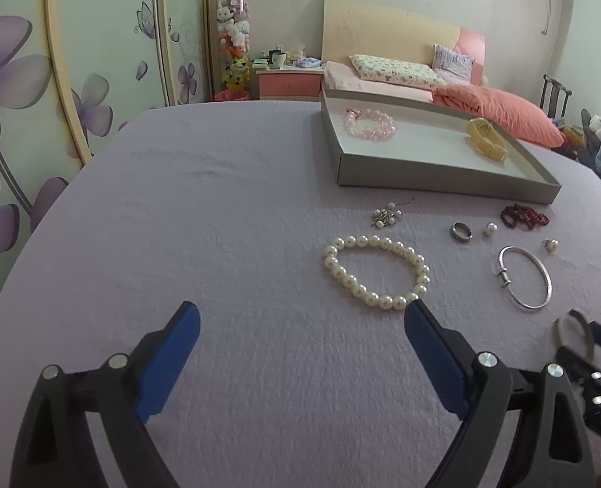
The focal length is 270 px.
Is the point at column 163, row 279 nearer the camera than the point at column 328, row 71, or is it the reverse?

The point at column 163, row 279.

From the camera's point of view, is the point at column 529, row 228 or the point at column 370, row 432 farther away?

The point at column 529, row 228.

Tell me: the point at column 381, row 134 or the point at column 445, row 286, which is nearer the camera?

The point at column 445, row 286.

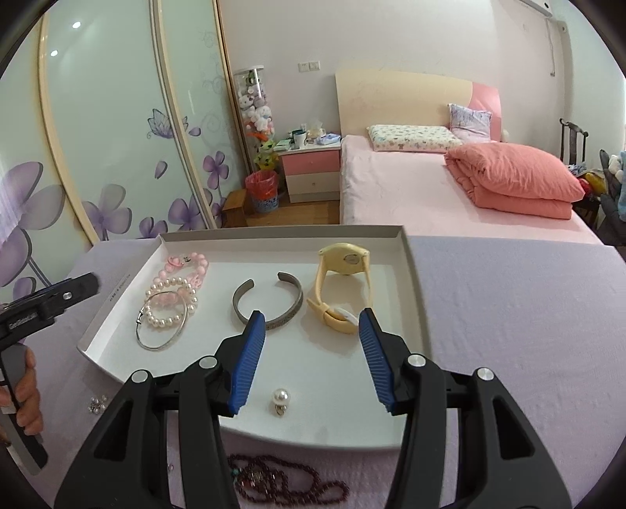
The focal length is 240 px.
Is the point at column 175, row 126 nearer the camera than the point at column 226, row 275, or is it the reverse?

The point at column 226, row 275.

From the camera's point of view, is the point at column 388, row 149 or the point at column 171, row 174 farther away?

The point at column 388, row 149.

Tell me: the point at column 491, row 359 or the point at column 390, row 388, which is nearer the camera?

The point at column 390, row 388.

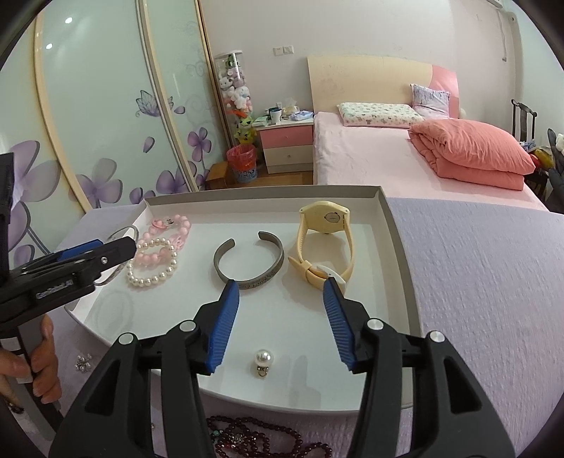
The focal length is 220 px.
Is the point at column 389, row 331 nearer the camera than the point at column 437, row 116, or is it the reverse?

The point at column 389, row 331.

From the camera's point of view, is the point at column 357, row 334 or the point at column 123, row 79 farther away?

The point at column 123, row 79.

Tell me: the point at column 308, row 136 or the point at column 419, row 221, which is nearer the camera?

The point at column 419, row 221.

